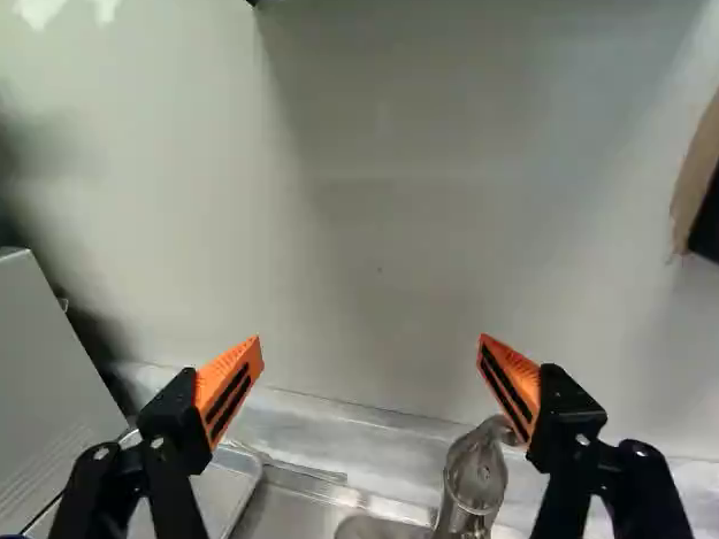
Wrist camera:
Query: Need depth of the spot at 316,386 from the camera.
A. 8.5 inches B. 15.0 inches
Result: B
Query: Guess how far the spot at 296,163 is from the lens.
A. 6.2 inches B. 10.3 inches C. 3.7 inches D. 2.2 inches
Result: B
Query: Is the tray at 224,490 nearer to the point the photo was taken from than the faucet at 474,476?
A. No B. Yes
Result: A
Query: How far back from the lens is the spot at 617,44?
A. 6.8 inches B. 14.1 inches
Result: A
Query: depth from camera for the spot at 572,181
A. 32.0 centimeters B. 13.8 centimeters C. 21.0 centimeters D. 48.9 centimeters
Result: C
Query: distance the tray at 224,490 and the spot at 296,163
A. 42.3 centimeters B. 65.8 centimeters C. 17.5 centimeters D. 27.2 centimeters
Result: A
